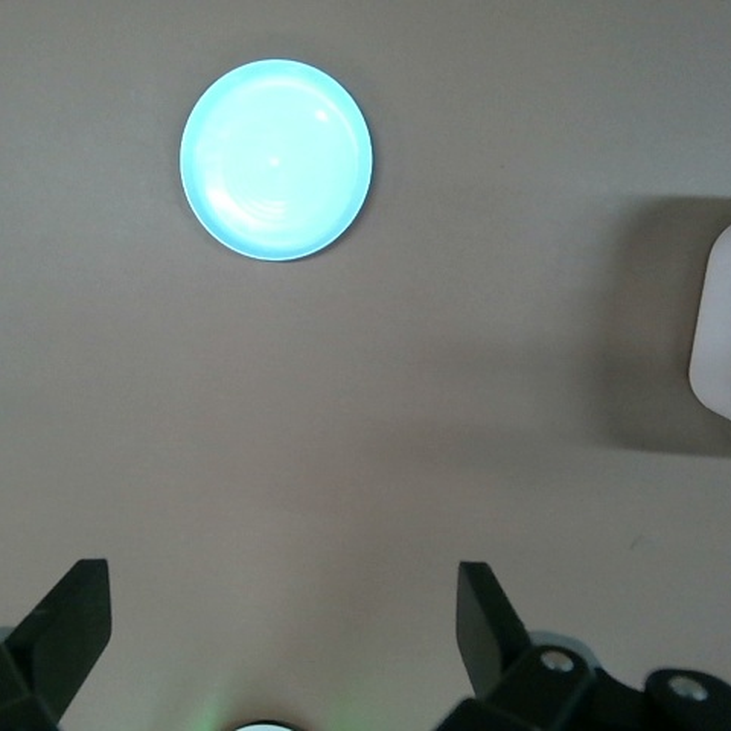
The range from the camera to the light blue plate is 22.4 inches.
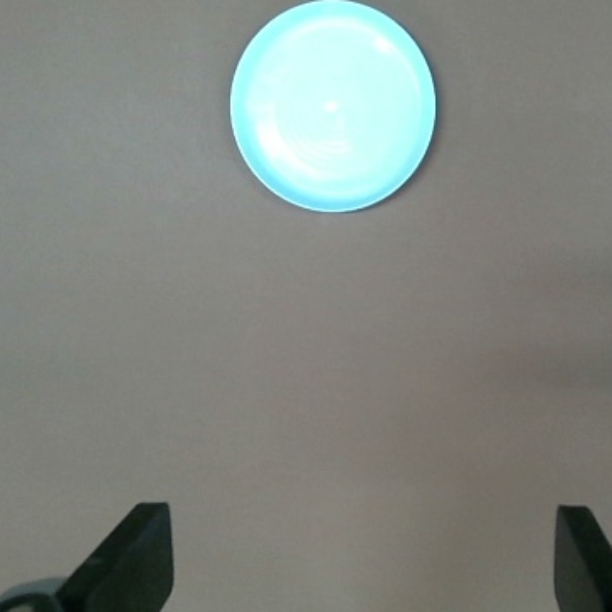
The range from the camera to the light blue plate is 23.2 inches.
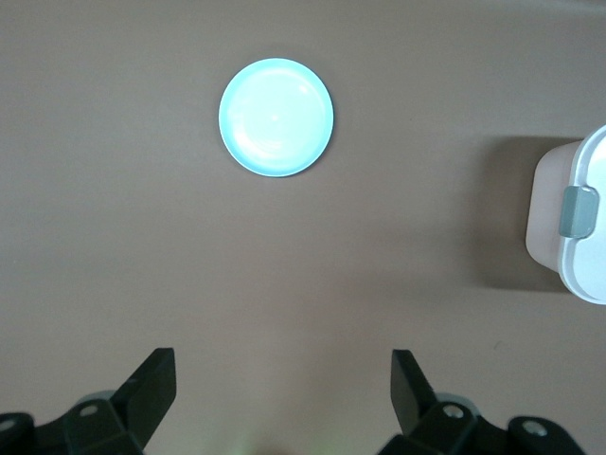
The range from the camera to the light blue plate is 23.5 inches.
